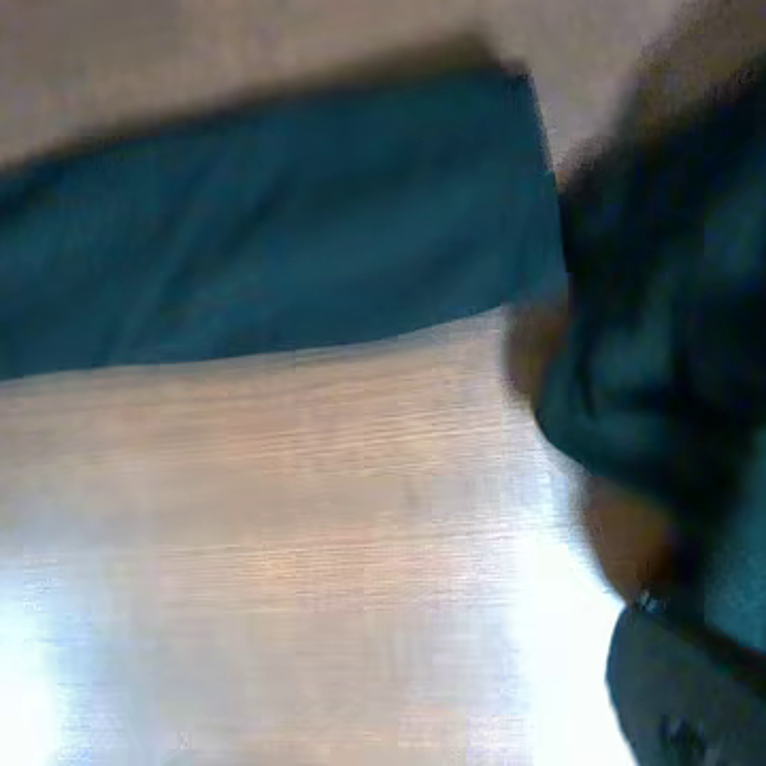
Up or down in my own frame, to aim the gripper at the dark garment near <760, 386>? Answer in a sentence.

In the gripper frame, pointing straight at the dark garment near <760, 386> requires the gripper to move down.

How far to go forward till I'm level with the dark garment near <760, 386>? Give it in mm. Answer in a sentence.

For the fingertips to be even with the dark garment near <760, 386>, the arm must advance 134mm.

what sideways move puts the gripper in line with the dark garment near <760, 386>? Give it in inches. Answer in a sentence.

Measured left/right from the fingertips, the dark garment near <760, 386> sits 6.1in to the right.

